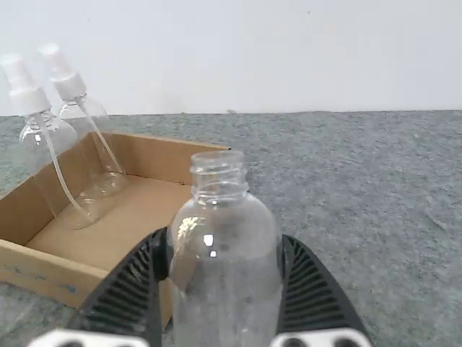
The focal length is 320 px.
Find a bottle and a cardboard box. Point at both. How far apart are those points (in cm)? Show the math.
Bottle: at (224, 238), depth ≈ 11.5 cm
Cardboard box: at (60, 263), depth ≈ 21.0 cm
Offset in the image plane ≈ 11.4 cm
Depth offset = 21.0 − 11.5 = 9.5 cm
Total distance = √(offset in the image plane² + depth offset²) = √(11.4² + 9.5²) = 14.8 cm
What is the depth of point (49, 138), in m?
0.266
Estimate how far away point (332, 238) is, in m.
0.276
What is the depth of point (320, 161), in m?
0.355
